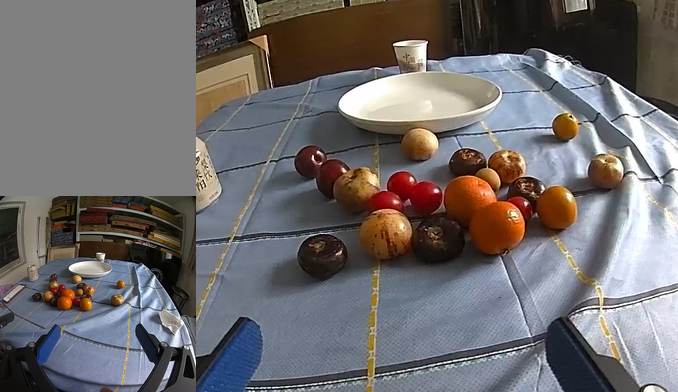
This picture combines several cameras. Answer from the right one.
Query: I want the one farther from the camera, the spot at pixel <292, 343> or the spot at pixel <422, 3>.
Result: The spot at pixel <422, 3>.
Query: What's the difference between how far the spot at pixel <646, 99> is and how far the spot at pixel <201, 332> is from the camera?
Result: About 1.30 meters further away.
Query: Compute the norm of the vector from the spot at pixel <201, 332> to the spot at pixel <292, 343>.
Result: ~0.09 meters
